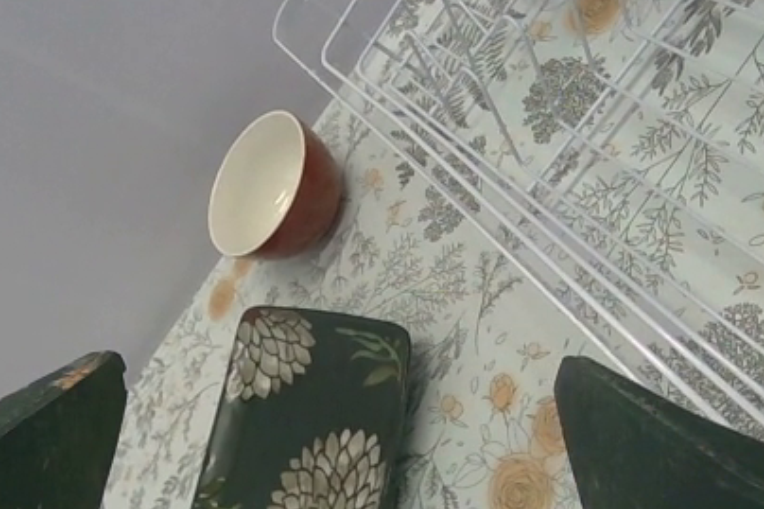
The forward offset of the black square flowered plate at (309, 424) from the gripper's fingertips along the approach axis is 17.0 centimetres.
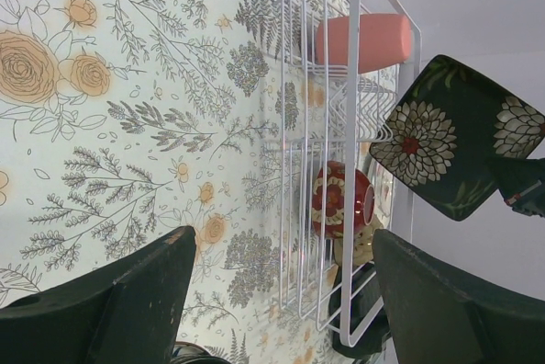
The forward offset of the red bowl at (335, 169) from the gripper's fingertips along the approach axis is 26.1 centimetres.
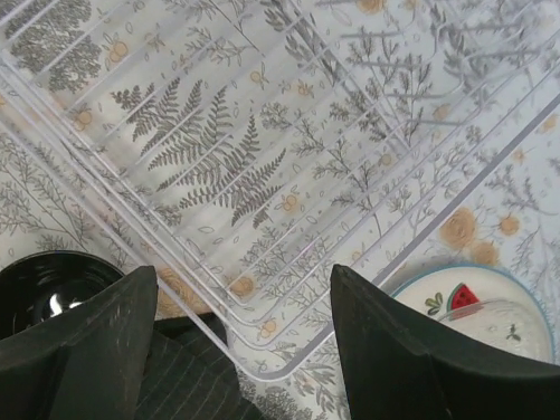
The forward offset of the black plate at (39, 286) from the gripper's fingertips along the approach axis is 8.5 centimetres.
